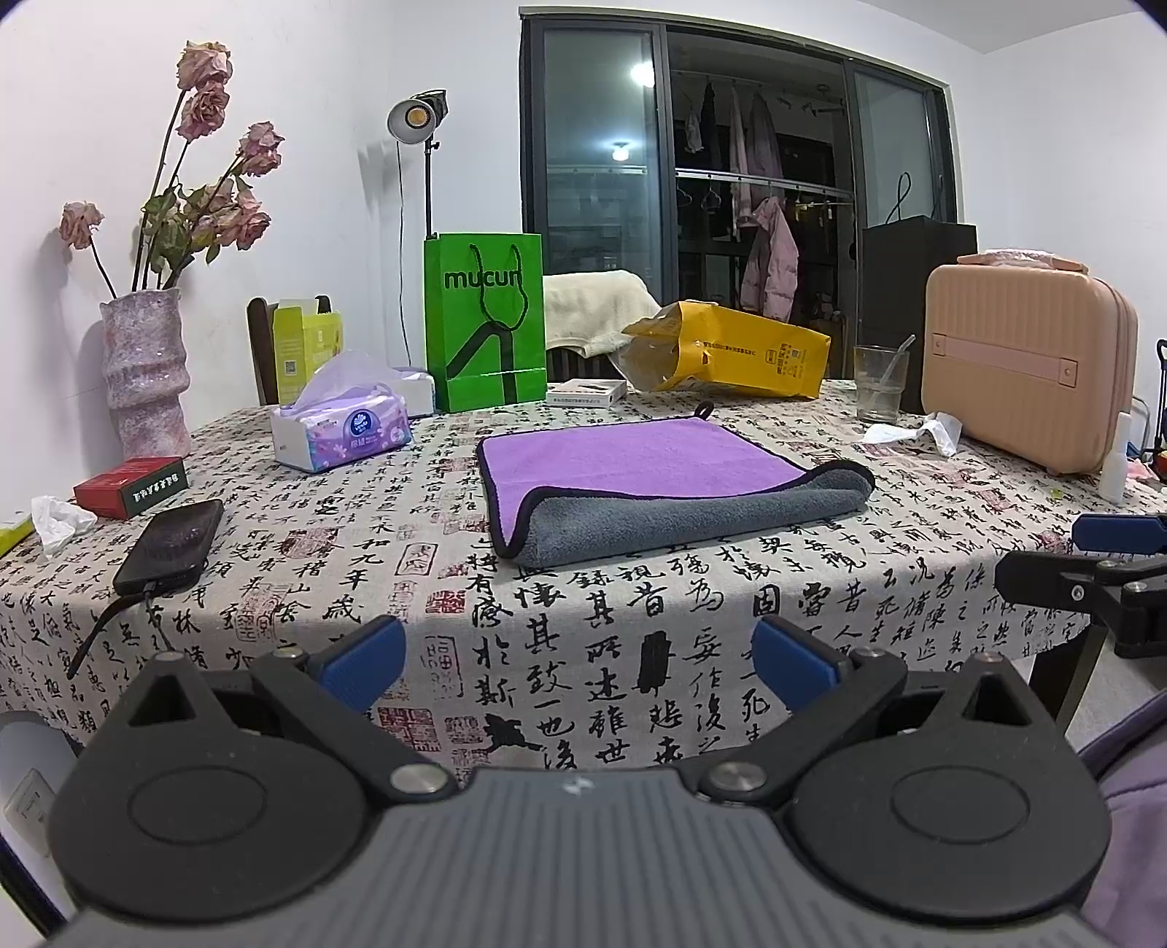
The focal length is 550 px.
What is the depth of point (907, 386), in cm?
73.7
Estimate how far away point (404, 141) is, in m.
1.626
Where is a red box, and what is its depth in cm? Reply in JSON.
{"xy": [136, 485], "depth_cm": 42.4}
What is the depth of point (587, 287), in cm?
168.5
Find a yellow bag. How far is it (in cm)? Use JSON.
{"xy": [691, 340], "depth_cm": 72.4}
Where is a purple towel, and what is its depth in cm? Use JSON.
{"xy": [569, 495], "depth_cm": 35.8}
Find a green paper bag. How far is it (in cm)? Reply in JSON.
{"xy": [483, 281], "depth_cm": 77.6}
